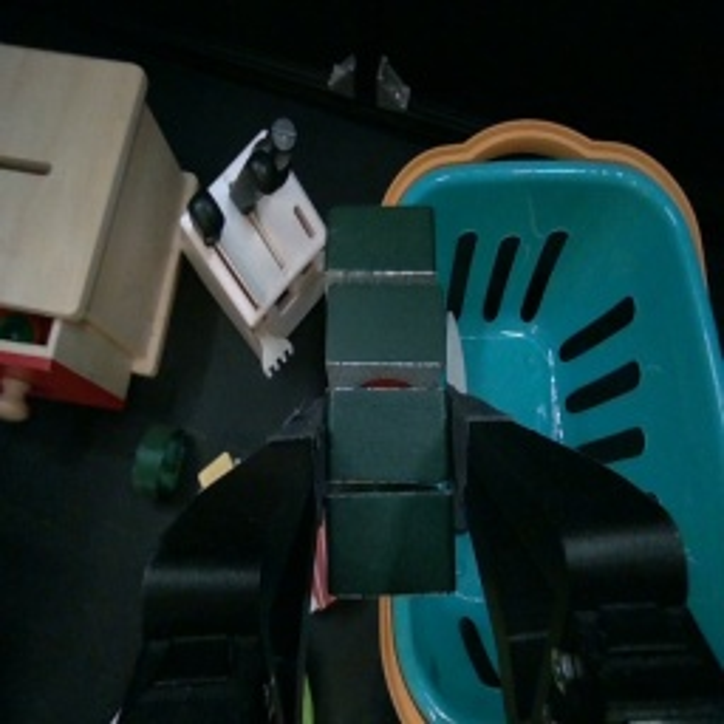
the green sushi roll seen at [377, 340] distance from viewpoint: 0.13 metres
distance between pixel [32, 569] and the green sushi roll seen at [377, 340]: 0.38 metres
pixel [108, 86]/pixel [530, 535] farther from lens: pixel [108, 86]
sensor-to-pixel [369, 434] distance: 0.12 metres
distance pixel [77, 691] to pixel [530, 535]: 0.39 metres
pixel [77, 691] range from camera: 0.33 metres
